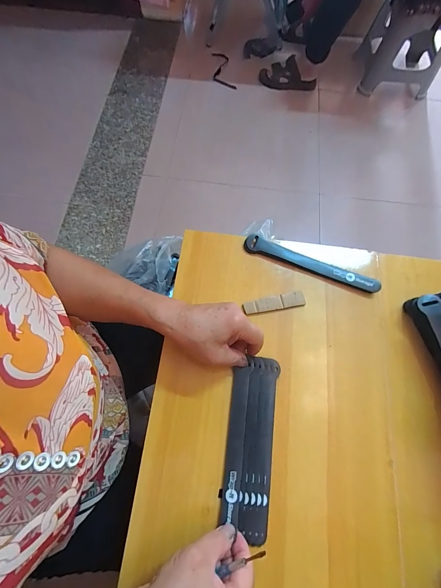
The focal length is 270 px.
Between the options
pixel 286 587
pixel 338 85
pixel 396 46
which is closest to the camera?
pixel 286 587

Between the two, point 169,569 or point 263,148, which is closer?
point 169,569

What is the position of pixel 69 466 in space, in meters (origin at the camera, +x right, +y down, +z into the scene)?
(-0.123, 0.141, 0.213)

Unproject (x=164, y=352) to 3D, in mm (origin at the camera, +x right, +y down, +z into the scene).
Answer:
(-72, 75, 343)

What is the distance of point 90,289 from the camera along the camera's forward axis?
318 mm

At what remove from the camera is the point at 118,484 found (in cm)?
42.0

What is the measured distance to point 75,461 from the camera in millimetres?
217

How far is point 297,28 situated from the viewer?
1543 millimetres

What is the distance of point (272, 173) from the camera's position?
1.171 meters

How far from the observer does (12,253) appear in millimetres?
211

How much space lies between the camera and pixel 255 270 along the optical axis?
0.416 m

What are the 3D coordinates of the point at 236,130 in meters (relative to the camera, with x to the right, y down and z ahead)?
(0.068, -0.703, 1.217)

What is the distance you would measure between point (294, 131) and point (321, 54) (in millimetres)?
460

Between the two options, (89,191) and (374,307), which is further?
(89,191)

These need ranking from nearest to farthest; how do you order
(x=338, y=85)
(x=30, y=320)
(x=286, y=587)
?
1. (x=30, y=320)
2. (x=286, y=587)
3. (x=338, y=85)

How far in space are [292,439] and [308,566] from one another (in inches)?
4.97

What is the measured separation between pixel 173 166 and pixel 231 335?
3.465 ft

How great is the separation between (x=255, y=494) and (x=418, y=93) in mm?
1871

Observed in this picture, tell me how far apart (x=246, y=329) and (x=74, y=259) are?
8.85 inches

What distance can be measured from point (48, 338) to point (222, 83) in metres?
1.614

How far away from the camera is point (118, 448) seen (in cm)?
35.8

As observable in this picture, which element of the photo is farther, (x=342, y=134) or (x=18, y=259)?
(x=342, y=134)

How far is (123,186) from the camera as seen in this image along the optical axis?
1.101 m
